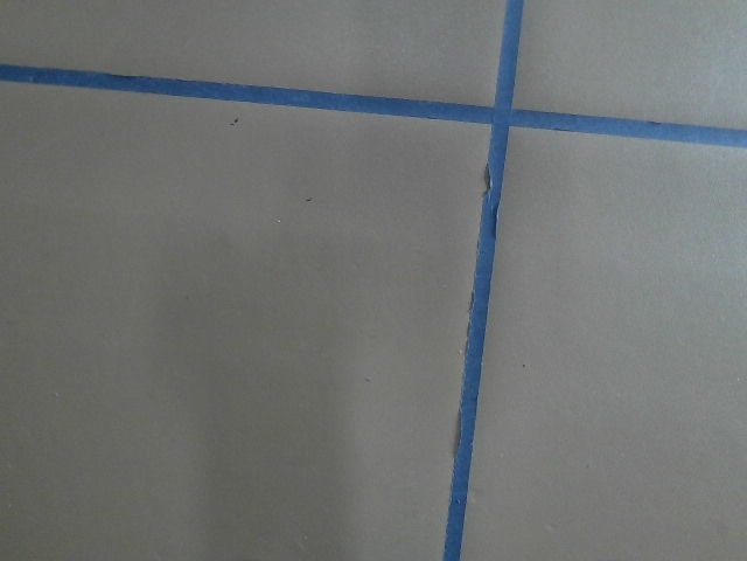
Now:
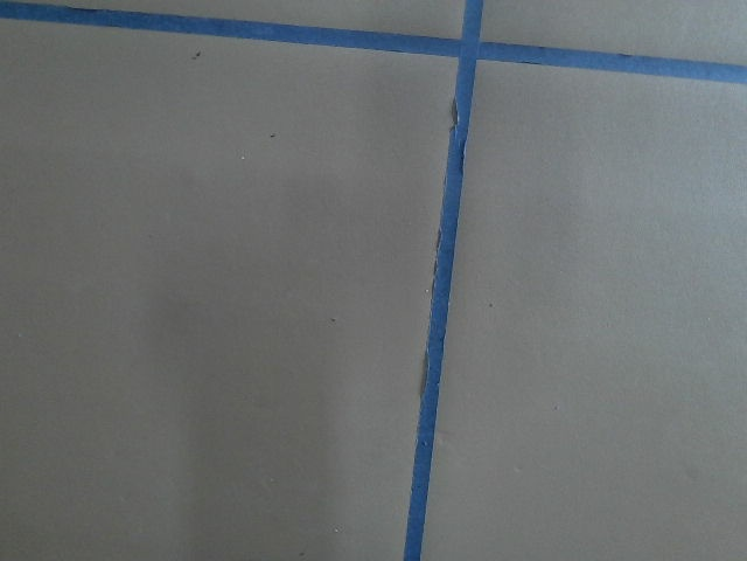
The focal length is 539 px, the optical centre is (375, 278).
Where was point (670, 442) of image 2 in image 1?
[700, 500]
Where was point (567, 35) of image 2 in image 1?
[598, 103]
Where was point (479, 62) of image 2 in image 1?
[511, 129]
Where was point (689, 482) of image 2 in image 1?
[718, 539]
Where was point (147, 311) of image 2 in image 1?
[184, 370]
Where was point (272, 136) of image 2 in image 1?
[308, 200]
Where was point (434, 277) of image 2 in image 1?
[468, 338]
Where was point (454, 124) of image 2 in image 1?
[487, 189]
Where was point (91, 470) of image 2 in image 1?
[127, 527]
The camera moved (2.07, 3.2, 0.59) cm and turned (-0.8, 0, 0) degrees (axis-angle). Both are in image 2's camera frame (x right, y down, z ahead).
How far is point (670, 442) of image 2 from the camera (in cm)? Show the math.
In image 1: (700, 500)
Lens distortion: small
Without the rotation = (700, 500) rotated by (0.8, 0, 0) degrees = (698, 491)
Shift in y = 491 - 442 = 49 px
Pixels from centre = 491 - 278 = 213 px
Depth = (focal length * move down - pixels from centre * move ahead) / shift = (539 * 3.2 - 213 * 0.59) / 49 = (1724.8 - 125.67) / 49 = 1599.13 / 49 = 32.6 cm
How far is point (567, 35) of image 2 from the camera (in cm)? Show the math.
In image 1: (598, 103)
Lens distortion: small
Without the rotation = (598, 103) rotated by (0.8, 0, 0) degrees = (599, 95)
Shift in y = 95 - 35 = 60 px
Pixels from centre = 95 - 278 = -183 px
Depth = (focal length * move down - pixels from centre * move ahead) / shift = (539 * 3.2 - (-183) * 0.59) / 60 = (1724.8 - (-107.97)) / 60 = 1832.77 / 60 = 30.5 cm
